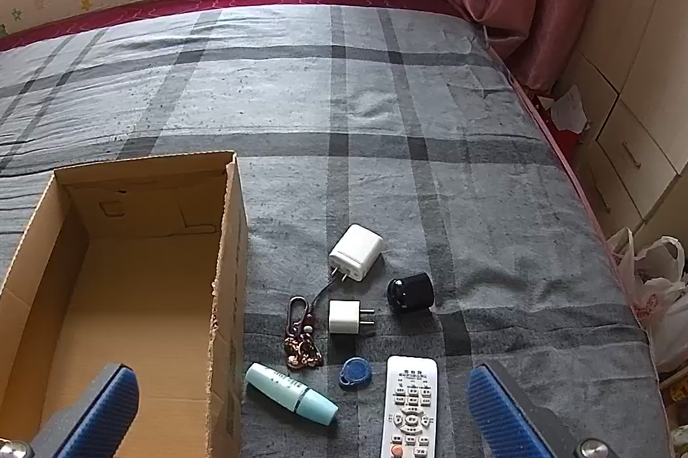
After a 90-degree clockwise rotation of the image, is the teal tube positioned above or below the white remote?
above
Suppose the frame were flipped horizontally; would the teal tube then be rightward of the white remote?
yes
